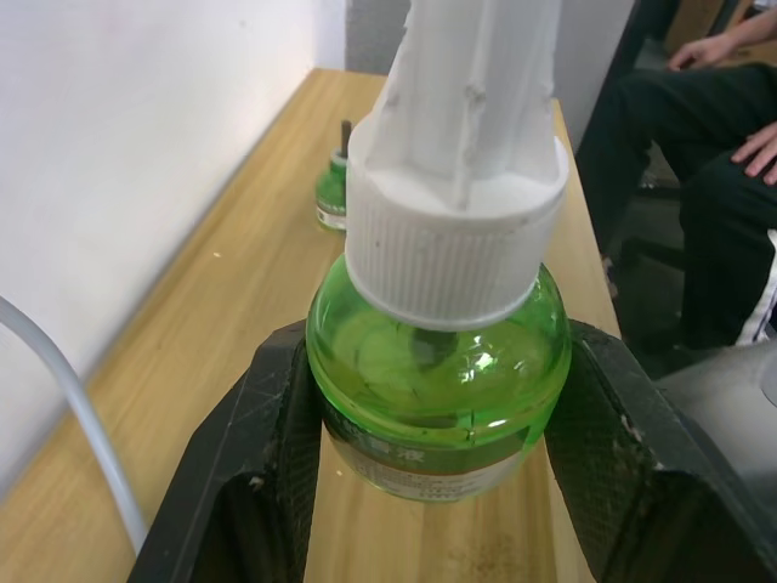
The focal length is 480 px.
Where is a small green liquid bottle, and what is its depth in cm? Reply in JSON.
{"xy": [435, 413], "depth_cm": 6.6}
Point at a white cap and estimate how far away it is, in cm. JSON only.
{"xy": [459, 164], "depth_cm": 5.4}
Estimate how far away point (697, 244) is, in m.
0.90
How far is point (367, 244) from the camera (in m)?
0.06
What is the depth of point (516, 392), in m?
0.07
